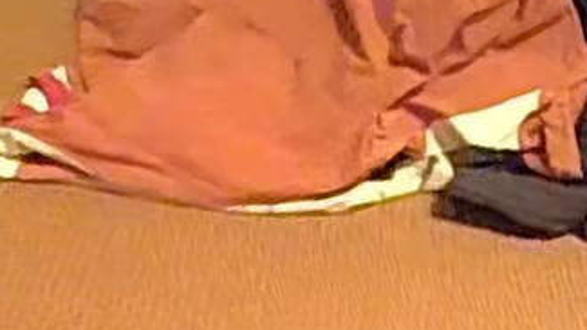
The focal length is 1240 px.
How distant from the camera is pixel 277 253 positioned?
3.018 feet

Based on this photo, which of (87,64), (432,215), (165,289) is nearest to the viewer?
(165,289)

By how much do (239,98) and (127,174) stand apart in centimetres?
10.4

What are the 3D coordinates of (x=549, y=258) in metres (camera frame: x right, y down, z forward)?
(0.195, 0.071, 0.943)

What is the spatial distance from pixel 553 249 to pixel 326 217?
0.18 m

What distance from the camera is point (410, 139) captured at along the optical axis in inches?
38.56

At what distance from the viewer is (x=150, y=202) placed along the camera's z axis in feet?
3.06

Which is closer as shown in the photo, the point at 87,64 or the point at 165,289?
the point at 165,289

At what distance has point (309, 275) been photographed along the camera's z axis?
35.58 inches

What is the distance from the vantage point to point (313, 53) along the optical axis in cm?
96.4

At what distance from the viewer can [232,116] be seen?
0.95 m

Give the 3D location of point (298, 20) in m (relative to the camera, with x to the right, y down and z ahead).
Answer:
(0.004, -0.113, 0.978)

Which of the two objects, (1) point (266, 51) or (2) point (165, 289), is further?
(1) point (266, 51)

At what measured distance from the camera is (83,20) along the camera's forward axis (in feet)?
3.61

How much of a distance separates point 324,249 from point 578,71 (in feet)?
0.79

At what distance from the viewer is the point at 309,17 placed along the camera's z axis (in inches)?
38.47

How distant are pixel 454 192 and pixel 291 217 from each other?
0.431ft

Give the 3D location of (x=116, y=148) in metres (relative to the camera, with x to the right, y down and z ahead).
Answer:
(-0.135, -0.012, 0.949)

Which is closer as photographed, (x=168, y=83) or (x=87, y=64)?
(x=168, y=83)

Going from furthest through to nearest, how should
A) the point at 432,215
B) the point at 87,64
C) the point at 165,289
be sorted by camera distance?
the point at 87,64 > the point at 432,215 > the point at 165,289

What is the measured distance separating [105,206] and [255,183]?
11.4cm

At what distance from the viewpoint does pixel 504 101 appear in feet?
3.18

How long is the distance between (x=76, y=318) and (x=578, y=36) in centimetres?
43.3
